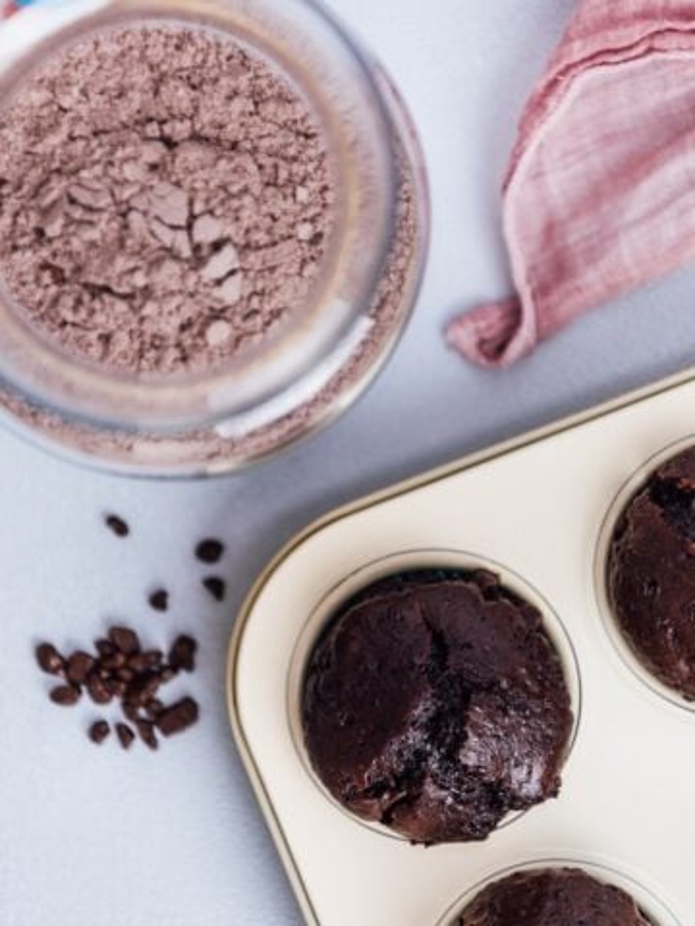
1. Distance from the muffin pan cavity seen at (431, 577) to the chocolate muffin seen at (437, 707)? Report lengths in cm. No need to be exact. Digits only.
4
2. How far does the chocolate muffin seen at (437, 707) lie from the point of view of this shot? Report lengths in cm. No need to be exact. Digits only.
50
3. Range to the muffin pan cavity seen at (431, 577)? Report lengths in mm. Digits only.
523
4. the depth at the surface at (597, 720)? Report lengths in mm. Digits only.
532
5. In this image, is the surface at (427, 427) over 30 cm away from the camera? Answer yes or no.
Yes.
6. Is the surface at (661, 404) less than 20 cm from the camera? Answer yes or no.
No.
